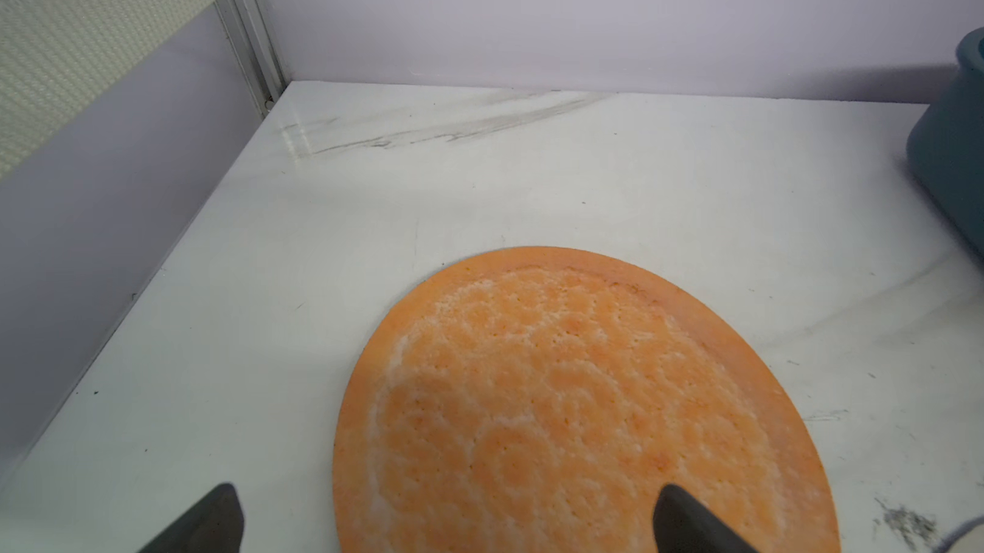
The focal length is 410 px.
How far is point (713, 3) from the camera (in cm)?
33.0
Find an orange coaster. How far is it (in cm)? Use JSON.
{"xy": [554, 386], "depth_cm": 20.2}
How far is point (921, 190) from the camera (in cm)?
27.8
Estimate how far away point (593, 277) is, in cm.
24.0
